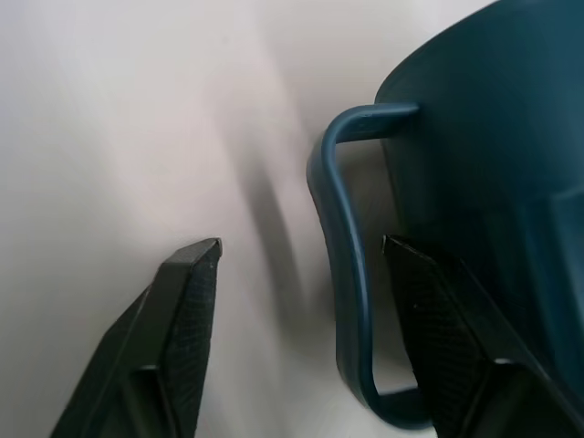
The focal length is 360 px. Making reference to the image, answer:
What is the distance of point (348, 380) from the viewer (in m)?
0.085

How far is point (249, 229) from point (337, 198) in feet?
0.145

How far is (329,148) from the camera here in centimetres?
8.1

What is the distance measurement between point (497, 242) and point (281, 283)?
0.063 metres

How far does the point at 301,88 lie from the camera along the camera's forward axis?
0.129 m

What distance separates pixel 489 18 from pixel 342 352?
0.082 meters

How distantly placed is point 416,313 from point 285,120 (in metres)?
0.078

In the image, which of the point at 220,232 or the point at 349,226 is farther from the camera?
the point at 220,232

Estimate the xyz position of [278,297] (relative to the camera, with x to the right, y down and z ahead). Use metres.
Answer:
(-0.003, 0.025, 0.114)

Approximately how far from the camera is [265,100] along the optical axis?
0.410 ft

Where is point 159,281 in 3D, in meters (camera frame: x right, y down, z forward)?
(-0.025, 0.012, 0.070)

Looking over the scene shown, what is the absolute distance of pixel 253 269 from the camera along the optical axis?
113 millimetres

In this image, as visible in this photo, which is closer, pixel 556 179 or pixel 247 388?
pixel 556 179

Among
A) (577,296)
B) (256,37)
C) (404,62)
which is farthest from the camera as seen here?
(256,37)

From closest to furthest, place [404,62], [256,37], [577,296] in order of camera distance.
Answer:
[577,296] < [404,62] < [256,37]

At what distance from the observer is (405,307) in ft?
0.282

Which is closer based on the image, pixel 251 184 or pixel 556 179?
pixel 556 179

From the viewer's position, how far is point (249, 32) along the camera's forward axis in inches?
5.05

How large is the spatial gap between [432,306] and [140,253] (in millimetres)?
81

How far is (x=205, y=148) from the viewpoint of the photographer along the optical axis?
0.383 ft

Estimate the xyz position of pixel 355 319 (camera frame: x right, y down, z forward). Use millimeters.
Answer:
(15, 22, 77)

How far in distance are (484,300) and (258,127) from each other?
8.6 cm

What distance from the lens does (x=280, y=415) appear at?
108 millimetres
